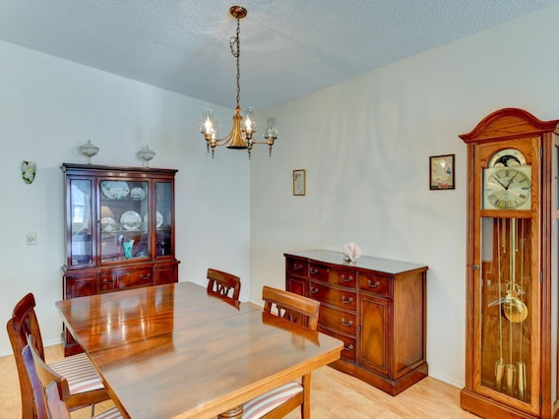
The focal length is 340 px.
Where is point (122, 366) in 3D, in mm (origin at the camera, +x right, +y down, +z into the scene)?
(-624, 625, 1353)

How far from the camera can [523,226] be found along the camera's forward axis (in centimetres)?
213

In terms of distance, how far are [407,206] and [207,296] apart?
74.8 inches

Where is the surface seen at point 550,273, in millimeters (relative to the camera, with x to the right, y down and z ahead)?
(1653, 393, 2025)

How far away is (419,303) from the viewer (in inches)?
111

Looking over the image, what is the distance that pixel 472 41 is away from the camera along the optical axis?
261cm

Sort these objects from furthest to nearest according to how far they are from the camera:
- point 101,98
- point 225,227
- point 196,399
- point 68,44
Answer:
point 225,227, point 101,98, point 68,44, point 196,399

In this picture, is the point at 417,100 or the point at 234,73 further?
the point at 234,73

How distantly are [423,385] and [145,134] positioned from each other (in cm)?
381

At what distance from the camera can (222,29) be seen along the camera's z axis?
2625 mm

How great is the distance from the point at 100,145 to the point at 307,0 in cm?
266

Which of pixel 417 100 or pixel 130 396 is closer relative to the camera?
pixel 130 396

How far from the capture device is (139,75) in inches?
146

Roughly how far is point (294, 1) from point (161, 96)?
7.84ft

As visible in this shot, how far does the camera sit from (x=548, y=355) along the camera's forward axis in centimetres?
201

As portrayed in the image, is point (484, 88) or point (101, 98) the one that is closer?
point (484, 88)

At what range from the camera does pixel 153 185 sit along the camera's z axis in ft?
12.1

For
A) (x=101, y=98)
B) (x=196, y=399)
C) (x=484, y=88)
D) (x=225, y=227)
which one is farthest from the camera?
(x=225, y=227)

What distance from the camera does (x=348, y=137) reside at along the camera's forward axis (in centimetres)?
355

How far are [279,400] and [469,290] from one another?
153 cm

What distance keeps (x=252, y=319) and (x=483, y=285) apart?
1615mm

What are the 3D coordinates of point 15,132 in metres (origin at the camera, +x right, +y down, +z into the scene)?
(-2.51, -0.73, 3.25)

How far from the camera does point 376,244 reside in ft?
10.7
